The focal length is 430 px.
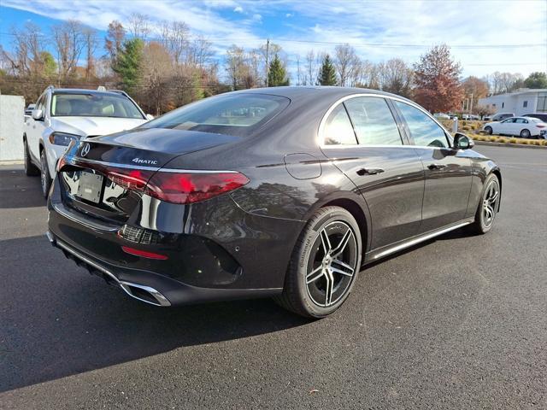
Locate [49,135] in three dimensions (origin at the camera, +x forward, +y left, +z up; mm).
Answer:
(6012, 3123, 973)

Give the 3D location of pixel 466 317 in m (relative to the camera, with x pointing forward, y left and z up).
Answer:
(3.10, -1.39, -0.81)

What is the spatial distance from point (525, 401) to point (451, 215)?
8.11 feet

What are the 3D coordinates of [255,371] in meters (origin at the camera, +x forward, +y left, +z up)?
(2.43, 0.10, -0.94)

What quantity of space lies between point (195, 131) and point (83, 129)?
3.72 metres

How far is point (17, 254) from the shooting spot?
13.8 feet

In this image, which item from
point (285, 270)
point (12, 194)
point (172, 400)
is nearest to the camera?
point (172, 400)

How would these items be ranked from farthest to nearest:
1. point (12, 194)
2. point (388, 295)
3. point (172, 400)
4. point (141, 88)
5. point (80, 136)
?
1. point (141, 88)
2. point (12, 194)
3. point (80, 136)
4. point (388, 295)
5. point (172, 400)

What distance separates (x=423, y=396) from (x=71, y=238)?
7.75ft

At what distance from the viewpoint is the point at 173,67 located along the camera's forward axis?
68.0 meters

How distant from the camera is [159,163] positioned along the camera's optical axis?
2.40 metres

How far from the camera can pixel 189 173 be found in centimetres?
236

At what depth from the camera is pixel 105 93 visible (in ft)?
25.3

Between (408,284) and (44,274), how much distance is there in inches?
123

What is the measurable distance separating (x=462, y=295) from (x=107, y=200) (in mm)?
2800

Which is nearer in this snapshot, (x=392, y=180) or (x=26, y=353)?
(x=26, y=353)

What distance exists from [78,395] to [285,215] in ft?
4.82

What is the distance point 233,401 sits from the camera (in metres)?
2.17

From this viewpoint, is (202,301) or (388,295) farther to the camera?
(388,295)

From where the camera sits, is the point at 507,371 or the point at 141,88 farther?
the point at 141,88

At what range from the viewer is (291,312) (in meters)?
3.07

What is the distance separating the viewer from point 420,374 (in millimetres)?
2416

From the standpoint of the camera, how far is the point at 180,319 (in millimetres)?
3021
